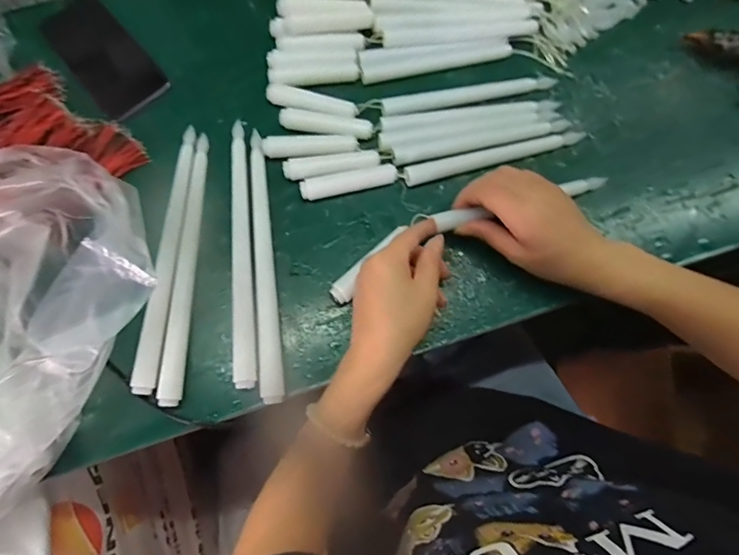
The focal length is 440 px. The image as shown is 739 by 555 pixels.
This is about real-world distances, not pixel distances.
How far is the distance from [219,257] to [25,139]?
0.21m

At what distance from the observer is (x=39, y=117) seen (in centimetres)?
39.3

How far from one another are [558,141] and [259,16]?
13.14 inches

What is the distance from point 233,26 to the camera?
46.2 cm

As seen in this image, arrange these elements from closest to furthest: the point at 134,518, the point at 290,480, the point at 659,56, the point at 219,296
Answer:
the point at 290,480 → the point at 219,296 → the point at 659,56 → the point at 134,518

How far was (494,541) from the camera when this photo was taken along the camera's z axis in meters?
0.30

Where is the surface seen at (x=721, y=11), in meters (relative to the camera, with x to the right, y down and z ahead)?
(0.369, -0.282, 0.516)

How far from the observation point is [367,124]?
1.418ft

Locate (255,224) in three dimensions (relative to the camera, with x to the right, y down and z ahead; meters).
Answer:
(-0.107, -0.050, 0.404)

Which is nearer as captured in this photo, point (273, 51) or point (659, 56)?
point (273, 51)

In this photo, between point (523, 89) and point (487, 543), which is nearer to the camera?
point (487, 543)

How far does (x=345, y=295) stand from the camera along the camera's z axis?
0.39 m

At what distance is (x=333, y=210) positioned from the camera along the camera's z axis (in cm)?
42.1

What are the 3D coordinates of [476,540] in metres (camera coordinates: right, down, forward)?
(0.070, 0.175, 0.306)

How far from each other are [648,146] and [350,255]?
11.86 inches

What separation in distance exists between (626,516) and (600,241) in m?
0.20

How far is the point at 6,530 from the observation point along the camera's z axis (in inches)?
14.41

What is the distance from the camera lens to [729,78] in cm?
47.7

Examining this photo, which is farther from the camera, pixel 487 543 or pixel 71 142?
pixel 71 142

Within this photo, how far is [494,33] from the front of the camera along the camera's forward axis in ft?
1.54

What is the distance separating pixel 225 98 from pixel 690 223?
0.45m

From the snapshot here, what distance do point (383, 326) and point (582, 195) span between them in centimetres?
23.7

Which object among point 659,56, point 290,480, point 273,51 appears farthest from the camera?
point 659,56
